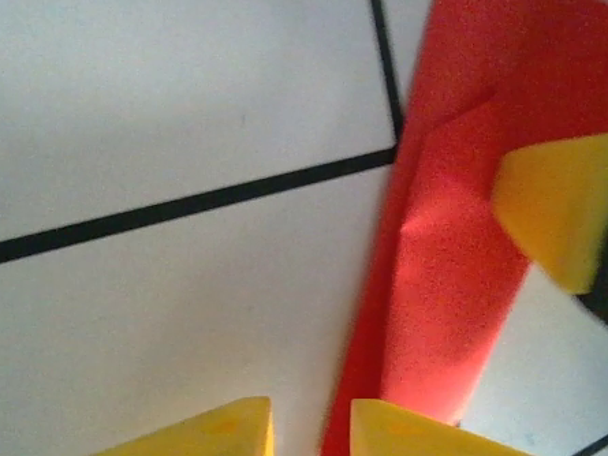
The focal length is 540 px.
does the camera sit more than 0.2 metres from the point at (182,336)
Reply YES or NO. NO
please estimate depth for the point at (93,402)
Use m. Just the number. 0.103
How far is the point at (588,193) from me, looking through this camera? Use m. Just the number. 0.104
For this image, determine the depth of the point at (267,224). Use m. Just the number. 0.115
